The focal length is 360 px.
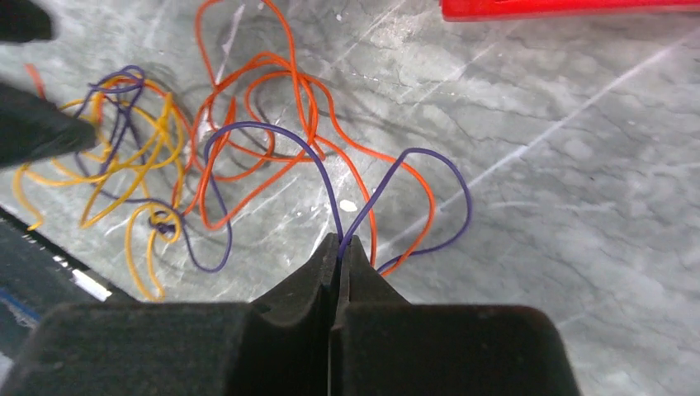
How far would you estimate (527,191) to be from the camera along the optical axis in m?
0.147

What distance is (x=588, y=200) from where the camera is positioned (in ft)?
0.466

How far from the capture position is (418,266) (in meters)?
0.169

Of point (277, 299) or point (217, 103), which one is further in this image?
point (217, 103)

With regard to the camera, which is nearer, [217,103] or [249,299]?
[217,103]

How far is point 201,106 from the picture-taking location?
17.5 cm

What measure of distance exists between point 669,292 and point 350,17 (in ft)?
0.563

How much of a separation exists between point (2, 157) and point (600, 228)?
0.205 m

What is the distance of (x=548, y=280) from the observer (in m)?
0.155

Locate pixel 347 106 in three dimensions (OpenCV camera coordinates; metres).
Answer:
(-0.004, -0.040, 0.158)

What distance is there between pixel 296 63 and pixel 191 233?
0.112 metres

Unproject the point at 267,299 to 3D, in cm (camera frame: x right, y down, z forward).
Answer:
(-2.0, 2.3, 8.0)

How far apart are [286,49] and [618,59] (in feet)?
0.427

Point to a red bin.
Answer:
(570,7)

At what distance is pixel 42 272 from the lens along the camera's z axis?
24.5cm

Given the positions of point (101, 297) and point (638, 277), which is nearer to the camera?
point (638, 277)

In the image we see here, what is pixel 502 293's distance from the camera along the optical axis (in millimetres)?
162

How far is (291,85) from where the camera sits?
0.162m
